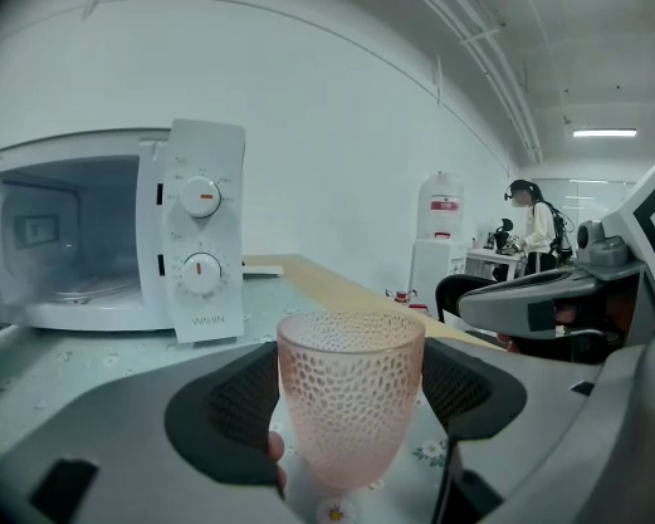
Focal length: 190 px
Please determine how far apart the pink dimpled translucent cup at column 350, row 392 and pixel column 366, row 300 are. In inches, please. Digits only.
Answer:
13.1
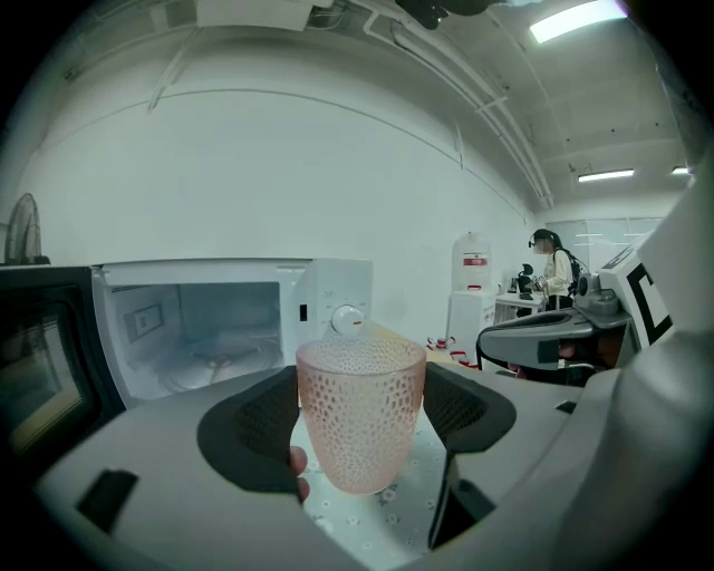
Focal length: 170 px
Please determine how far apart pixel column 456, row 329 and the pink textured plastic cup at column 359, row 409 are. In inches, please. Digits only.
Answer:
58.6
